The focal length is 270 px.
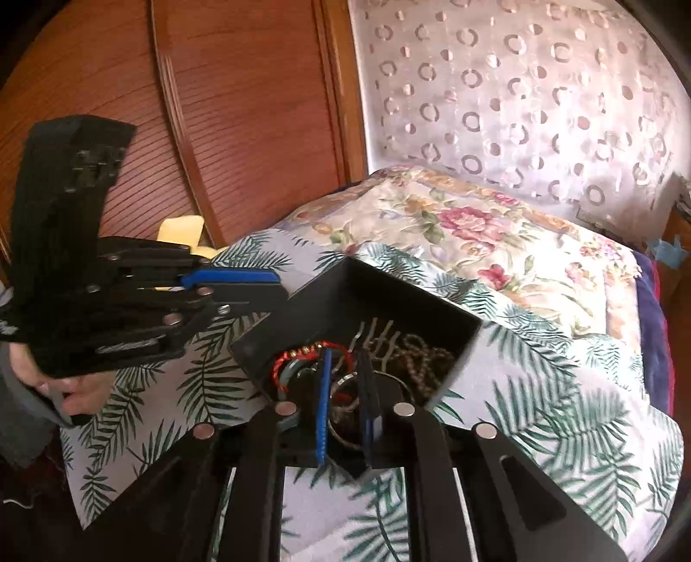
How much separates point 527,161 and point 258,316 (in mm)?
1876

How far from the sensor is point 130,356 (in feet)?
0.24

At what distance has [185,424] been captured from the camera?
184 millimetres

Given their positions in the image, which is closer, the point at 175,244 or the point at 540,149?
the point at 175,244

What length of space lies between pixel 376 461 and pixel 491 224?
1.01 meters

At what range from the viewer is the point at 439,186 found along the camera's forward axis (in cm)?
110.0

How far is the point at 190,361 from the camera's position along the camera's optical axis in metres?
0.24

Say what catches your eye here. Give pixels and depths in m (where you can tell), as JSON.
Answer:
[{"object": "red corded bracelet", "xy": [300, 353]}, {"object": "fern-print cloth", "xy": [562, 389], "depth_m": 0.155}, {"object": "silver bangle", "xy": [340, 383]}, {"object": "square black box", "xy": [389, 298], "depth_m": 0.207}]

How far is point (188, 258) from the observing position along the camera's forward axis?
15.0 cm

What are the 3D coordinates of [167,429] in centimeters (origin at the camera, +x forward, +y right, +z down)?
(18.0, -16.2, 12.6)

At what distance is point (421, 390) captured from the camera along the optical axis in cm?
16.9

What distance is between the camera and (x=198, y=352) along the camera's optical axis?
0.24m

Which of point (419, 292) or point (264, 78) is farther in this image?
point (264, 78)

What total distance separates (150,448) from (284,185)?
102.8 cm

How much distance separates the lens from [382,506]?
5.05 inches

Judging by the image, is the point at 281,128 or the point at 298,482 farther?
the point at 281,128

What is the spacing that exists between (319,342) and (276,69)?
40.97 inches

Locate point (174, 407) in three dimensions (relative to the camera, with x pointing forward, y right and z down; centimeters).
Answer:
(19.7, -16.1, 11.0)
